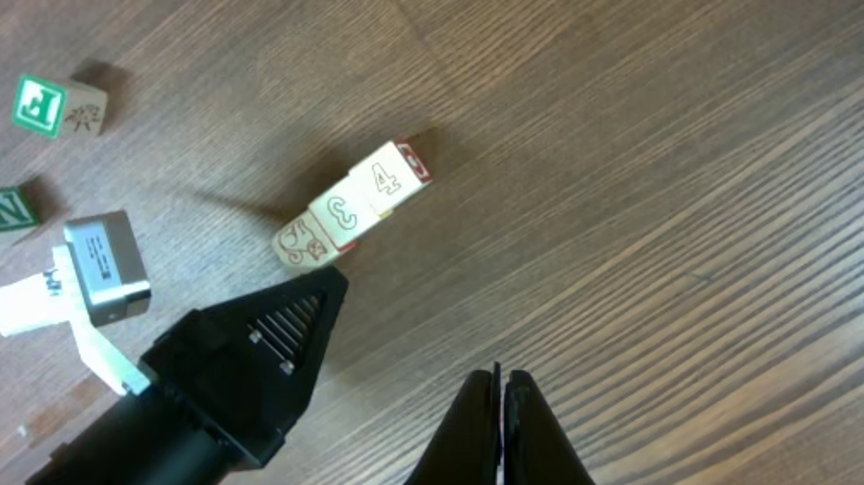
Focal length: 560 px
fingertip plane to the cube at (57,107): 0.228 metres
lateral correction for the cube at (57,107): 0.251 metres left
